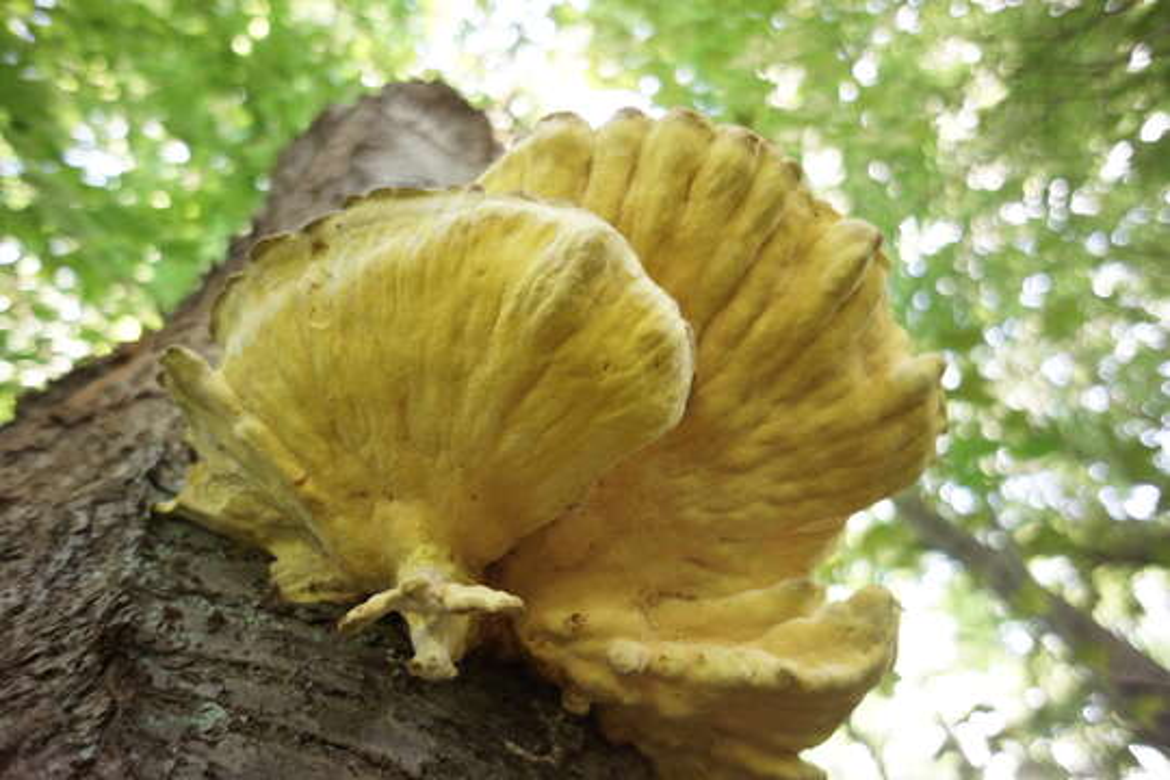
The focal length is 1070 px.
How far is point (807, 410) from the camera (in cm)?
46.8
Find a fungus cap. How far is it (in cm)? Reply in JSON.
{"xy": [423, 399], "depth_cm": 41.6}
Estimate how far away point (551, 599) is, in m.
0.460
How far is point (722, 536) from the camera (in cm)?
48.2
